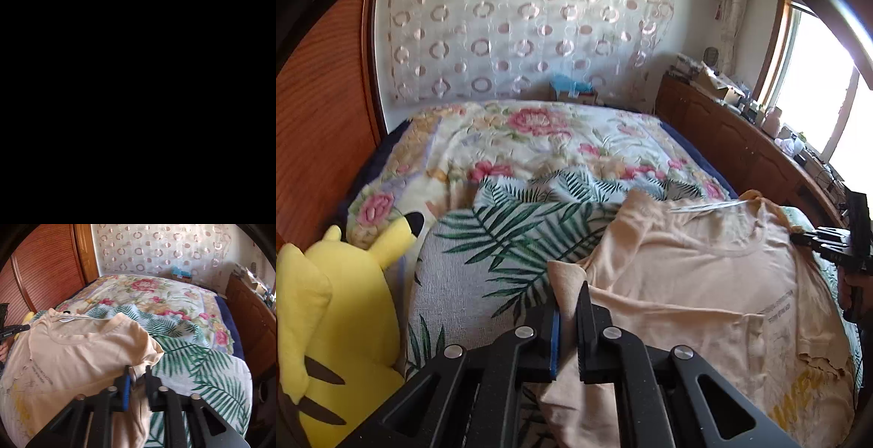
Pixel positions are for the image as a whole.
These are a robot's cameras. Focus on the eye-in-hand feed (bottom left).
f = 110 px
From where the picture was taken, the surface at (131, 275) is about 1.07 meters away.
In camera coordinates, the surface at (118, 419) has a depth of 0.08 meters.
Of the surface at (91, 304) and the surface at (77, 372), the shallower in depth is the surface at (77, 372).
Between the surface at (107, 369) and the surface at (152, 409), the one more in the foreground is the surface at (152, 409).
